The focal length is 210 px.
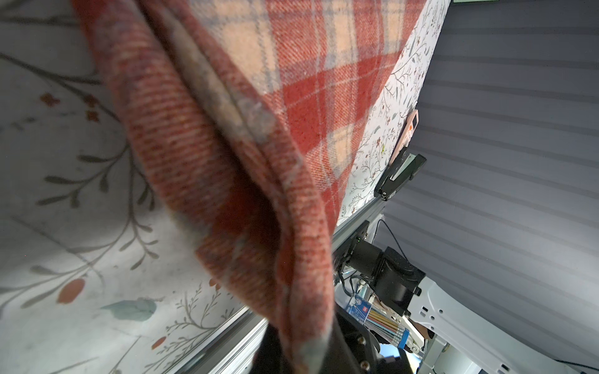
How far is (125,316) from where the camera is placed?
111mm

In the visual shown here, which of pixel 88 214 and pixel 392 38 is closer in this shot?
pixel 88 214

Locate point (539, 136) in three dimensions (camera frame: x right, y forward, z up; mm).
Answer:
(539, 470, 106)

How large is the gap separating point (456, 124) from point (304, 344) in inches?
26.35

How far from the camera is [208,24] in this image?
3.27 inches

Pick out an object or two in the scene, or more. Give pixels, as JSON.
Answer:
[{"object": "cloth", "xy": [227, 146]}]

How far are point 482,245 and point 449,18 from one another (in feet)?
1.820

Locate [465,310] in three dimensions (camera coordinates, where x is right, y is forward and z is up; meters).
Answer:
(0.284, 0.358, -0.199)

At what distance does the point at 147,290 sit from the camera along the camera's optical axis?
116 mm

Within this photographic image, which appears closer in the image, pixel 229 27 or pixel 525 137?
pixel 229 27

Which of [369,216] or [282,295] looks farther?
[369,216]

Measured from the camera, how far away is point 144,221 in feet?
0.336

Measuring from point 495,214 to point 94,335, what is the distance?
2.442 feet

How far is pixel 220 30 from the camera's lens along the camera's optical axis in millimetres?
85

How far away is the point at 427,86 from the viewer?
56.9cm

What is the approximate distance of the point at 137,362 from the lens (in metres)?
0.126

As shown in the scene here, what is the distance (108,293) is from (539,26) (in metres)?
0.778

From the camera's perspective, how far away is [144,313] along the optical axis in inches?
4.68
